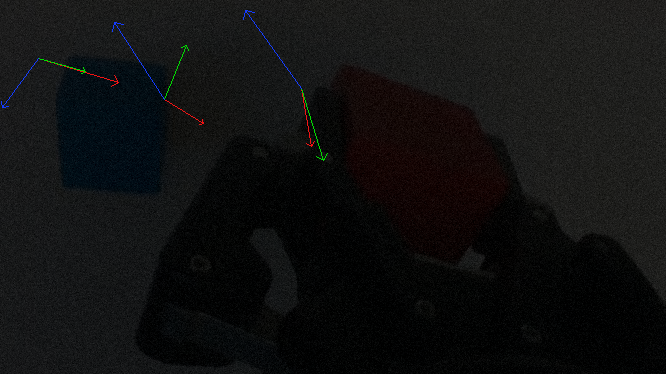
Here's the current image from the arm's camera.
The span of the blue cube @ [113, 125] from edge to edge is 0.052 meters.
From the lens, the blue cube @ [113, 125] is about 0.379 meters away.
